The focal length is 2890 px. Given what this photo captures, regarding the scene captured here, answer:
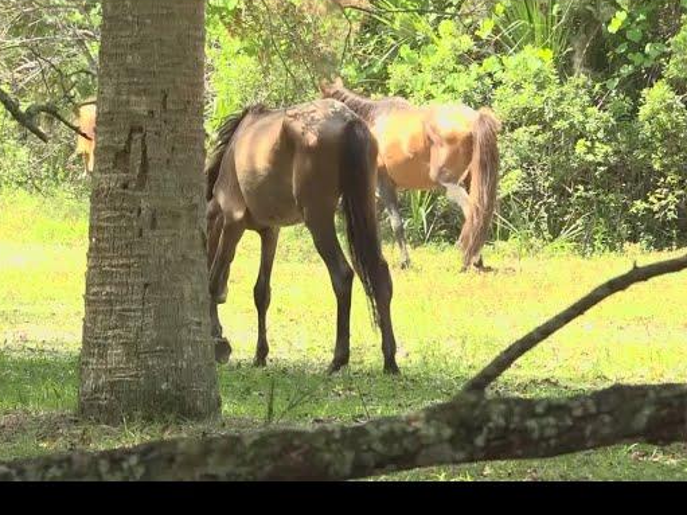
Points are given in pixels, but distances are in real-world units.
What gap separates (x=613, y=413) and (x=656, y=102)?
33.6 metres

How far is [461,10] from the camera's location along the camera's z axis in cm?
4263

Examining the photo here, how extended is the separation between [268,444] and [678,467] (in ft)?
28.5

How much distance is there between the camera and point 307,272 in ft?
110

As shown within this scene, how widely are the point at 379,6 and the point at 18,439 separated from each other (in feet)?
65.6

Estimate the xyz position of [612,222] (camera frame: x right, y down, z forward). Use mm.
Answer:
(3714, -483, 39903)

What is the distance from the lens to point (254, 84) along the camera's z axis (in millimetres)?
37050

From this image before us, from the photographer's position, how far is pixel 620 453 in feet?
45.1

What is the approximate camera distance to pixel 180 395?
47.6ft

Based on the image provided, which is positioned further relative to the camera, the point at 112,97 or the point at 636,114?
the point at 636,114

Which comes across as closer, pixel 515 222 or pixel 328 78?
pixel 328 78

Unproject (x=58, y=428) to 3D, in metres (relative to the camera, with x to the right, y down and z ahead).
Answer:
(-1.39, 0.84, 14.15)

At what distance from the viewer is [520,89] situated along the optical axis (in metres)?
40.1

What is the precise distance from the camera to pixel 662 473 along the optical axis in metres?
12.9

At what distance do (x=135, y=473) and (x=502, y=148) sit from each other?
3529 cm

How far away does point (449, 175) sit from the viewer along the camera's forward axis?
3531 centimetres

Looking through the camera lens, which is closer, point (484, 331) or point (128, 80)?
point (128, 80)

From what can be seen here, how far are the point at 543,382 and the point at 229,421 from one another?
4443mm

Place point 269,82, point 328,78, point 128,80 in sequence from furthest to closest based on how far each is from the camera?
point 269,82 > point 328,78 > point 128,80

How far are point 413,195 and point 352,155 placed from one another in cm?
2177

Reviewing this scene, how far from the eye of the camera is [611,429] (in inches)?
199

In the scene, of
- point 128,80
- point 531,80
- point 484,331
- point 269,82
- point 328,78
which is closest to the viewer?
point 128,80

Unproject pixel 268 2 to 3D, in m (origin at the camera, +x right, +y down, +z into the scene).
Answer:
(-0.47, -1.59, 18.01)
